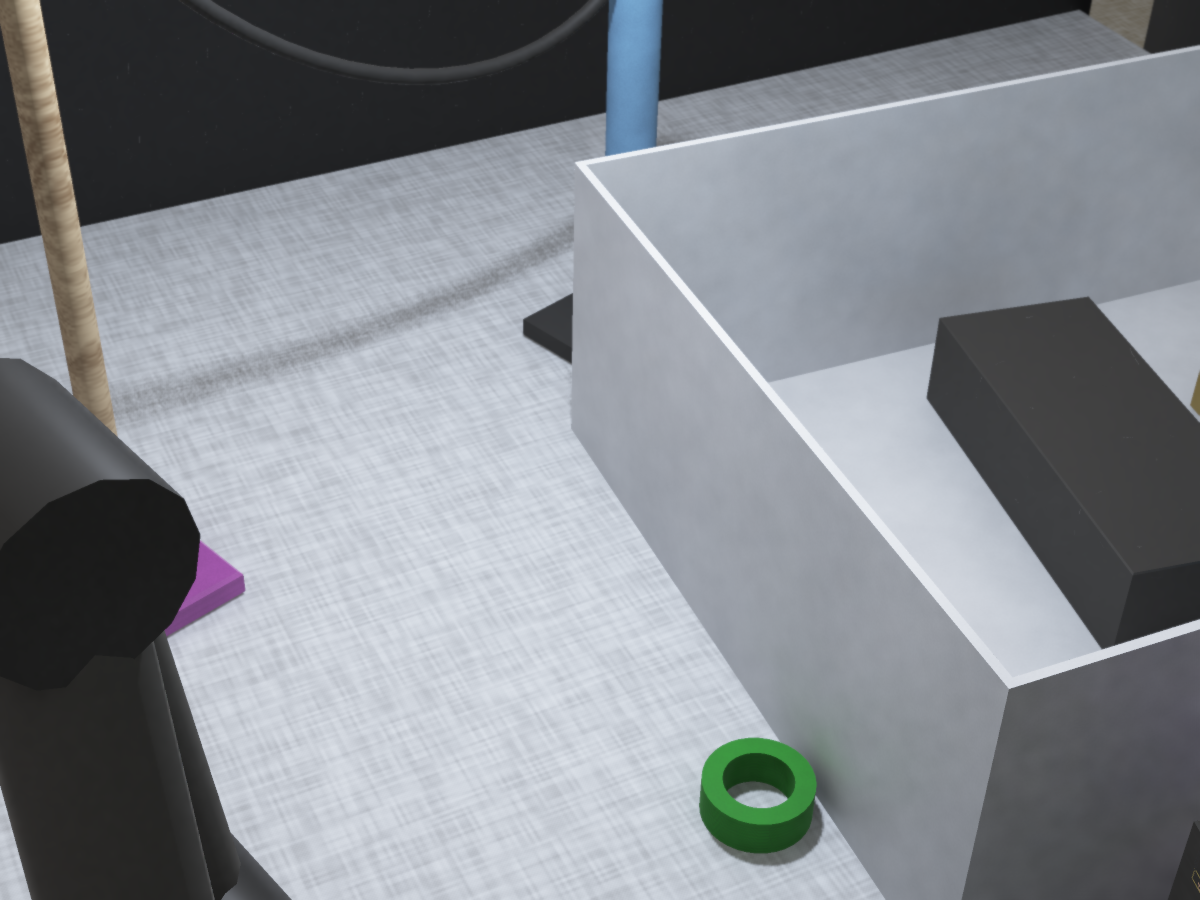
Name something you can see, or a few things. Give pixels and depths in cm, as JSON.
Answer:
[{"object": "box", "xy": [1080, 457], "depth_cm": 91.6}]

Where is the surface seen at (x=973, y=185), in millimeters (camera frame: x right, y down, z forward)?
(213, -151, 1033)

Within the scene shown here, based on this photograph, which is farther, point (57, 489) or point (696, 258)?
point (696, 258)

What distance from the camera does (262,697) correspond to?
856 mm

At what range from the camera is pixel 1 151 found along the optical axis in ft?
3.715

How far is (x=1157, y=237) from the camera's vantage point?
3.671ft

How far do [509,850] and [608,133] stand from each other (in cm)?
43.3

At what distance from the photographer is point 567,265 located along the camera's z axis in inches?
45.73

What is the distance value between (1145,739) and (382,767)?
336 mm

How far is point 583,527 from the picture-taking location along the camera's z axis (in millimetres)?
958

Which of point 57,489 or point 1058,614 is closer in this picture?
point 57,489

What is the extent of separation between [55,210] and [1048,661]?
1.659 feet

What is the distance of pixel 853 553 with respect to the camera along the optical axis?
0.723 metres

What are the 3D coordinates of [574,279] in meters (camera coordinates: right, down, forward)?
(-0.014, -0.090, 0.962)

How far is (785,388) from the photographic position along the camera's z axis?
41.55 inches

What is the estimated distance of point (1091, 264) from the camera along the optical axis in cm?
111.0

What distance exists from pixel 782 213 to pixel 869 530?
0.326m

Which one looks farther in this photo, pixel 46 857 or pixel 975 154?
pixel 975 154
